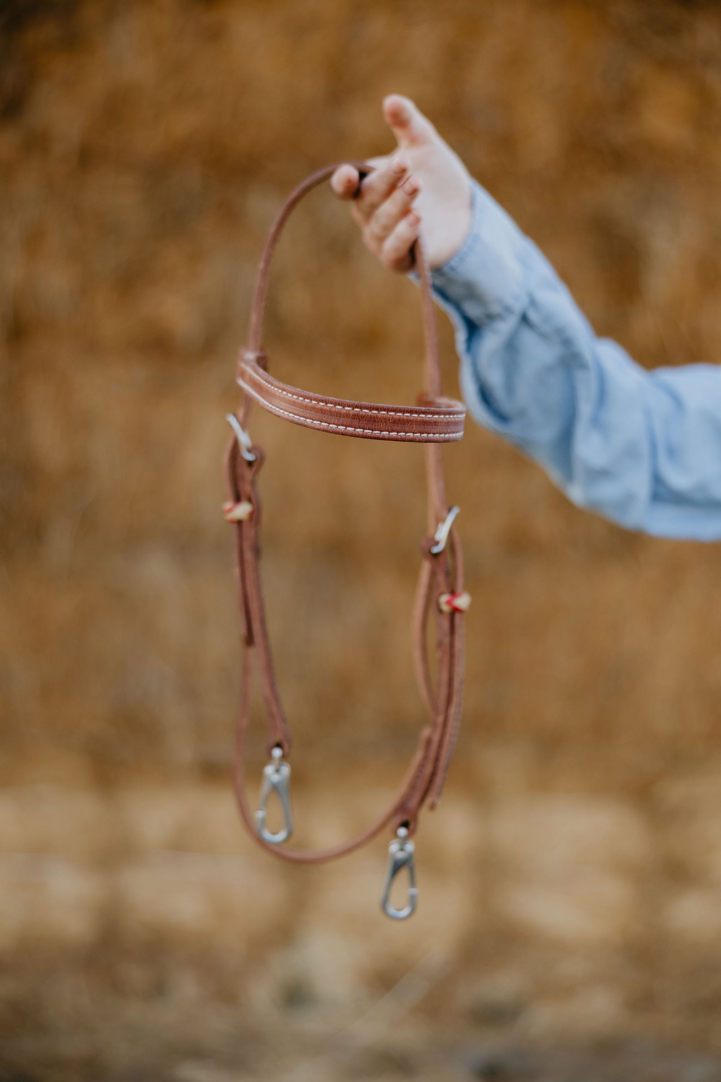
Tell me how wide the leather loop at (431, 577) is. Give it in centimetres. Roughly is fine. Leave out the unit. 17
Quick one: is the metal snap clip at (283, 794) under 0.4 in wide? No.
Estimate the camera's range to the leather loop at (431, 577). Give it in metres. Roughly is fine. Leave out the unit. 0.89
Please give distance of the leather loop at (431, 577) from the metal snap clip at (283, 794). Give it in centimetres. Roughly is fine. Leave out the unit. 21
